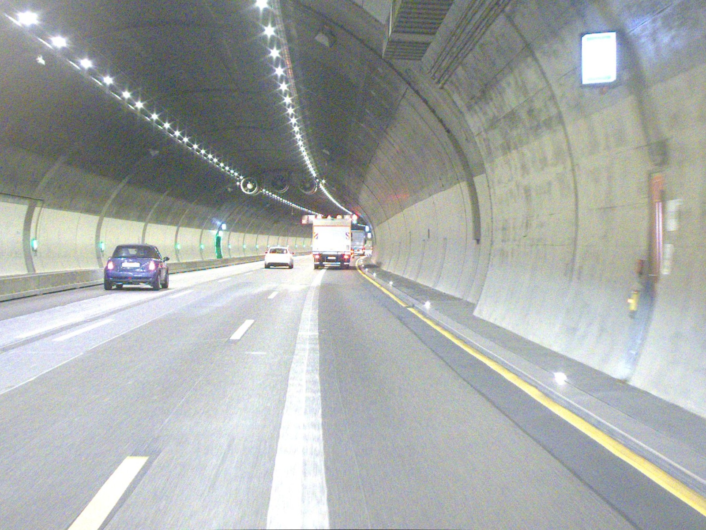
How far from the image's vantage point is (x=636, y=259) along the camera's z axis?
55.7 feet

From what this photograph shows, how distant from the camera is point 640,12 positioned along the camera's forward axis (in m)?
14.6

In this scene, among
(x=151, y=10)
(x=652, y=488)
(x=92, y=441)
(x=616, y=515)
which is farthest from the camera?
(x=151, y=10)

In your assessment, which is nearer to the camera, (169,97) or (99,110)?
(99,110)

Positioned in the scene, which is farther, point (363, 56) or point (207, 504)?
point (363, 56)

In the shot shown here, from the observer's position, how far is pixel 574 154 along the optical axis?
67.9 ft

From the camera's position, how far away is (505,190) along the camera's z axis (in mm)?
29363

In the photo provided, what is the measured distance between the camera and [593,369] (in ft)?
56.4

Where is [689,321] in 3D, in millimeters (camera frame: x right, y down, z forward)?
(3127, 520, 14094)

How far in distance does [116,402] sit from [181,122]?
202ft

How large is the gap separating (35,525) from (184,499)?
1.11 m

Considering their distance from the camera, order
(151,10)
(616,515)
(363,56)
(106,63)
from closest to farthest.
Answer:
(616,515) → (363,56) → (151,10) → (106,63)

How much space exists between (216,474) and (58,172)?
186ft

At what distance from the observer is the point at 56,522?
26.9 ft

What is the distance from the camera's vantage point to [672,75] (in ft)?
47.2

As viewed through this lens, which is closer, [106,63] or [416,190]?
[106,63]

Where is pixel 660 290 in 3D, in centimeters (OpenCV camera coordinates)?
(321, 26, 1584)

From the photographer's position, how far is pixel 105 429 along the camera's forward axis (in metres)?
12.3

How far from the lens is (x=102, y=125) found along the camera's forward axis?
63.9 metres

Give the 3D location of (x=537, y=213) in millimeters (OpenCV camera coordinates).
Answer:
(3074, -850, 25228)

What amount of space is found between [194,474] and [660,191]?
25.0ft

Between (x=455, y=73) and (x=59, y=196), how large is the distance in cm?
4326

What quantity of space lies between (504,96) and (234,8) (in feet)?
61.8
